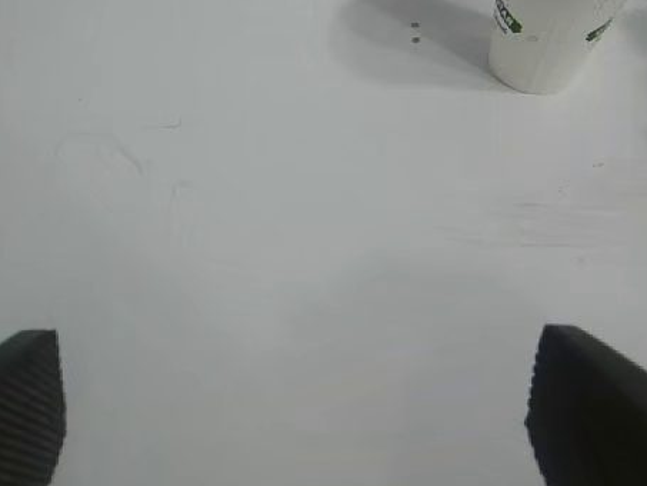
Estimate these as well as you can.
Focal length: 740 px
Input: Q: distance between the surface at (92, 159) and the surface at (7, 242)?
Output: Straight line: 0.069 m.
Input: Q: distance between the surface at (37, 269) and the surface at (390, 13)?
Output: Straight line: 0.282 m.
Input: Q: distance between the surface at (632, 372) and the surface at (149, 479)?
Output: Straight line: 0.280 m.
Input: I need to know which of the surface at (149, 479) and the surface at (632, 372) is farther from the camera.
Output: That would be the surface at (149, 479).
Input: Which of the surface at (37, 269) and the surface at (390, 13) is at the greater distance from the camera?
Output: The surface at (390, 13) is the more distant one.
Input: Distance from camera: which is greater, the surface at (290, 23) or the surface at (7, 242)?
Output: Probably the surface at (290, 23).
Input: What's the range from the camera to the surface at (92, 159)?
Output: That's 0.437 m.
